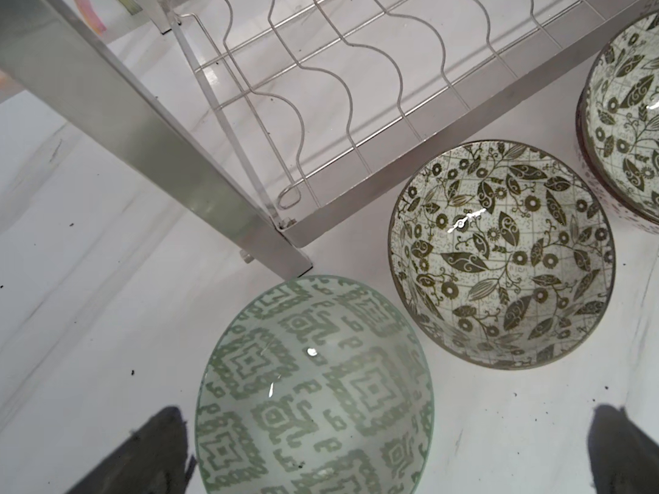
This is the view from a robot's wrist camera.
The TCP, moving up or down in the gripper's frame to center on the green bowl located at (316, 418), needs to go 129 millimetres down.
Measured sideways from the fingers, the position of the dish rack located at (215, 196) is 71 millimetres to the left.
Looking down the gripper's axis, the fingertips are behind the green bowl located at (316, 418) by 100 millimetres.
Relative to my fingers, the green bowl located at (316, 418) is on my left.
